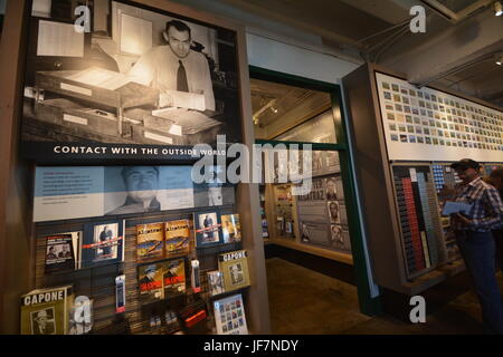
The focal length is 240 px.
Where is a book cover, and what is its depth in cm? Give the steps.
Pixel: (46, 310)
Edge pixels: (21, 328), (72, 293)
Apparent size = √((72 − 21)² + (328 − 293)²) = 62 px
Physical size ≈ 26.6 cm
Distance from the camera = focal length × physical size ÷ apparent size = 240 × 26.6 ÷ 62 = 103.0 cm
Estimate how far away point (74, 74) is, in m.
1.131
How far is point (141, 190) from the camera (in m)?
1.329
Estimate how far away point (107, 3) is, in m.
1.235
